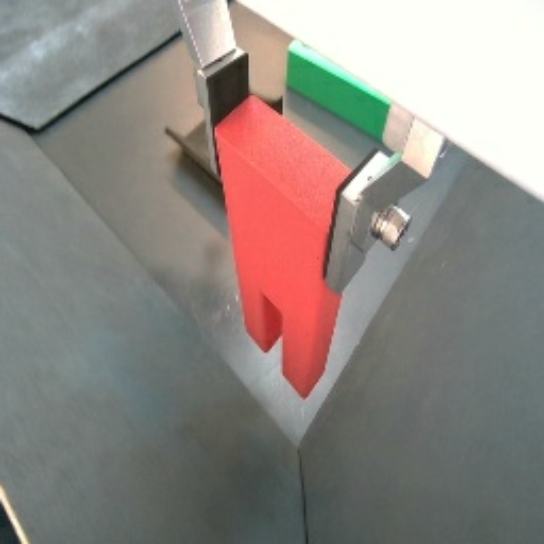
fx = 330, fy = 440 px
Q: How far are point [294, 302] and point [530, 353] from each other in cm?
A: 18.2
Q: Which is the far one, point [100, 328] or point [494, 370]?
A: point [100, 328]
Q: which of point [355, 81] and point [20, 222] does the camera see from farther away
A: point [355, 81]
